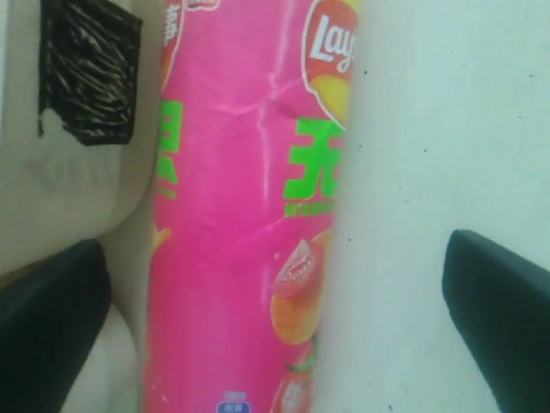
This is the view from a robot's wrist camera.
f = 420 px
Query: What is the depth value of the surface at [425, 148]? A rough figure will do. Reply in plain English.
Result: From the look of it, the surface at [425, 148] is 175 mm from the camera.
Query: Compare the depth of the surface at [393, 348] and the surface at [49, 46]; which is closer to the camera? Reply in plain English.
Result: Looking at the surface at [393, 348] and the surface at [49, 46], what sits nearer the lens is the surface at [49, 46].
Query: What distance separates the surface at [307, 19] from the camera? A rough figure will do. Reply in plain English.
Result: In camera coordinates, the surface at [307, 19] has a depth of 121 mm.
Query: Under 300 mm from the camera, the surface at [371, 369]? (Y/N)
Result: Y
